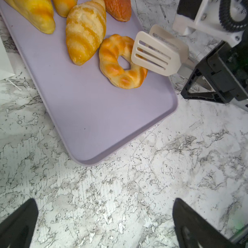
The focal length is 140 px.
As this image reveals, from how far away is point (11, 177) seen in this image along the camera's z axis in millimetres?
158

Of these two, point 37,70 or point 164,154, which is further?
point 164,154

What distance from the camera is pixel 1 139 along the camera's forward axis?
0.16 metres

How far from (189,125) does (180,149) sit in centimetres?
6.8

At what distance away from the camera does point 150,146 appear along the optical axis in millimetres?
285

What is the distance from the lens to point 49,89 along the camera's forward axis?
0.673 ft

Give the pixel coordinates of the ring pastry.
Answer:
[120, 62]

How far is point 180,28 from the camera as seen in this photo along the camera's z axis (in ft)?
0.73

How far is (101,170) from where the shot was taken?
0.730 ft

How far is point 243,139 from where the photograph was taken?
0.46 metres

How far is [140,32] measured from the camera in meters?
0.24

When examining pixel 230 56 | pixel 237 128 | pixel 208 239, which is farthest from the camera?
pixel 237 128

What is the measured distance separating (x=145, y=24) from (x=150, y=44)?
16.1 cm

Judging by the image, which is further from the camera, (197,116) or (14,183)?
(197,116)

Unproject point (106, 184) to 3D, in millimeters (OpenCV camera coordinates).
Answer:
(-29, 92, 222)

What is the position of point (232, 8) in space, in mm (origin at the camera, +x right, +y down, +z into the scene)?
(121, -124, 181)

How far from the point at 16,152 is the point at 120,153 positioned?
16.0cm

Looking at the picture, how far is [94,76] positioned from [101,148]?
0.403ft
